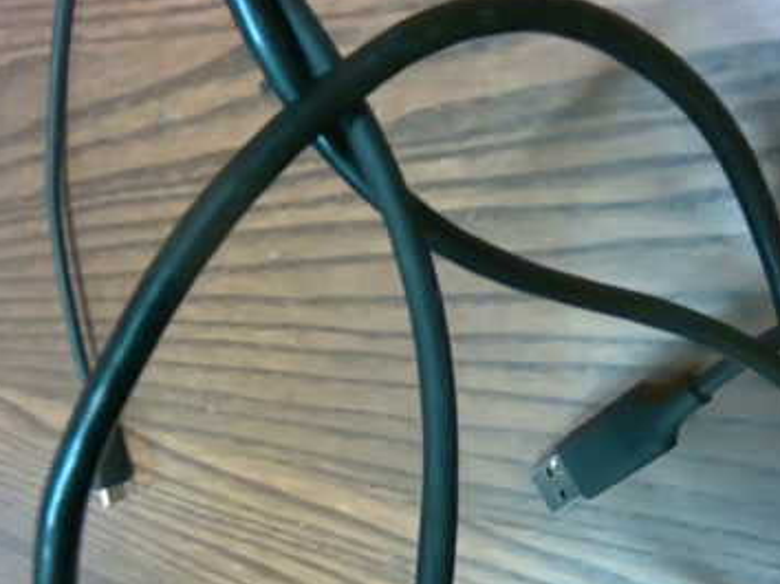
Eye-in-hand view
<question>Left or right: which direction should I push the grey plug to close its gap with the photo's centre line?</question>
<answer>Left.</answer>
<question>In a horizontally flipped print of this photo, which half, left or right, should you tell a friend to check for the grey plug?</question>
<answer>Left.</answer>
